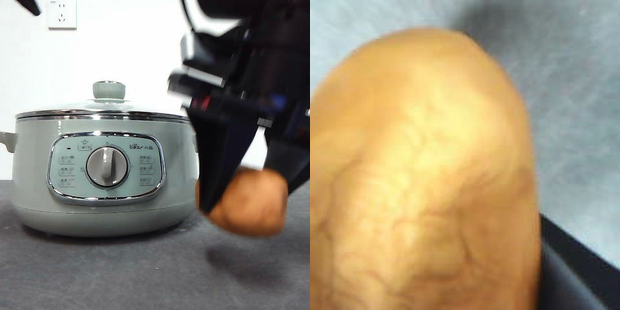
Kindly provide the distance between the potato seen at x=405, y=216 and the spot at x=329, y=6.
[1] 0.114m [2] 0.074m
[1]
Please tell me the depth of the potato seen at x=405, y=216 as seen from the camera.
[1] 0.049m [2] 0.080m [3] 0.029m
[2]
which one is more distant the spot at x=568, y=145 or the spot at x=421, y=254
[1] the spot at x=421, y=254 [2] the spot at x=568, y=145
[2]
Which is at a greater distance from the camera, the spot at x=568, y=79 or the spot at x=365, y=290?
[1] the spot at x=365, y=290 [2] the spot at x=568, y=79
[2]
closer one? the spot at x=469, y=115 / the spot at x=329, y=6
[1] the spot at x=329, y=6 [2] the spot at x=469, y=115
[2]
